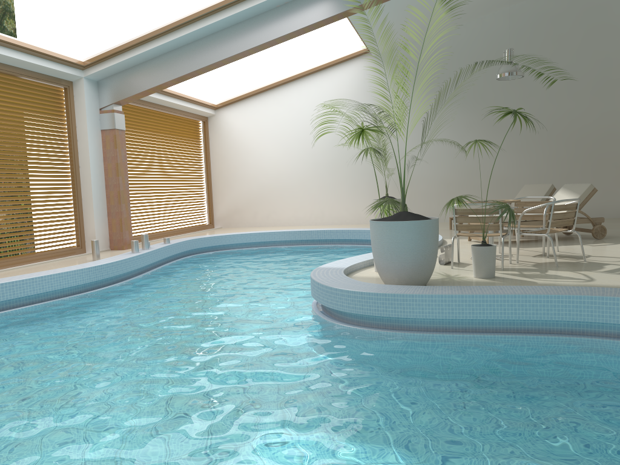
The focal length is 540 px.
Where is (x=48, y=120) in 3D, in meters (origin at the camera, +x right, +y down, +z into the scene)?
(-4.47, -1.92, 9.18)

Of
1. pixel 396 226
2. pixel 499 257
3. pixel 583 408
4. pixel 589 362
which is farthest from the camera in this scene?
pixel 499 257

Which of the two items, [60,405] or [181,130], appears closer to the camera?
[60,405]

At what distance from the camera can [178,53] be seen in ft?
30.2

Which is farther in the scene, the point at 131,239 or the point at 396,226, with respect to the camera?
the point at 131,239

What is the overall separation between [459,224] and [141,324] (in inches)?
141

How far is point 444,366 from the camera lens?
363cm

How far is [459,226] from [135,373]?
12.8 ft

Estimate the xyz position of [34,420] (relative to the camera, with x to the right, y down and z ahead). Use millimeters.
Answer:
(-1553, 1061, 3030)

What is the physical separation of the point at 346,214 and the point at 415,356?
32.8 ft

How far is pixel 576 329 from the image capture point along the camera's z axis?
13.8 feet

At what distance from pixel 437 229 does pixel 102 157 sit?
22.9ft

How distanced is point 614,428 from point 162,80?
8608 millimetres

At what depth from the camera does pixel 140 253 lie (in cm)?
840

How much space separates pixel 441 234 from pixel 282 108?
5897 millimetres

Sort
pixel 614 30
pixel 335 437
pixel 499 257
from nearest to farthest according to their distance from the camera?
pixel 335 437 → pixel 499 257 → pixel 614 30

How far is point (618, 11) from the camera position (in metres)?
11.8

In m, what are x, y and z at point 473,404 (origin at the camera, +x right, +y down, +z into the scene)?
(0.91, 0.96, 2.99)

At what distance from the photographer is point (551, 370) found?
3.46 m

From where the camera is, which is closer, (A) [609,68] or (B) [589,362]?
(B) [589,362]

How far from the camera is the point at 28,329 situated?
517cm

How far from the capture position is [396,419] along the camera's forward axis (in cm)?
283

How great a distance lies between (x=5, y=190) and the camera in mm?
8242
